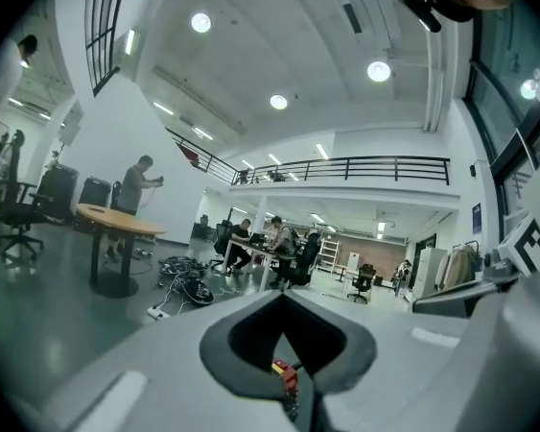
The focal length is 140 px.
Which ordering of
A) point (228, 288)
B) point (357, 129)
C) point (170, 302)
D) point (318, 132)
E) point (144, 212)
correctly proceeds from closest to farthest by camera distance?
point (170, 302) → point (228, 288) → point (144, 212) → point (357, 129) → point (318, 132)

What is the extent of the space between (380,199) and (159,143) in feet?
18.041

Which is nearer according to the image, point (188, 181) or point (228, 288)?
point (228, 288)

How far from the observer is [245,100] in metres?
4.889

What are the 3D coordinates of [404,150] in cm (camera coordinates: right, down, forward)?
(344.7, -173.2, 268.6)

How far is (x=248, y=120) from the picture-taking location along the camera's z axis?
5972mm

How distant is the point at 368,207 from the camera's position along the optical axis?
11.076 feet

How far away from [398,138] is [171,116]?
9964 millimetres

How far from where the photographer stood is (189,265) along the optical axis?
2.238 m

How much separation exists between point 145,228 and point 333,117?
5.516 meters

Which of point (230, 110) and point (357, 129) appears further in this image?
point (230, 110)

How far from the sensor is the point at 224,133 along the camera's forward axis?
23.516ft

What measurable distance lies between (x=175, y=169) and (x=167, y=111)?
539.3 cm

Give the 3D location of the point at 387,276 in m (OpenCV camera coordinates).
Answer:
(5.683, 2.955, 5.517)

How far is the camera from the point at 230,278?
2.593 meters

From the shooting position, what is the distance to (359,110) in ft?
11.430

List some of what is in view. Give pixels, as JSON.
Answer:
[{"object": "red vacuum", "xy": [281, 369]}]

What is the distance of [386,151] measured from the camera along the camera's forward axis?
3.007m
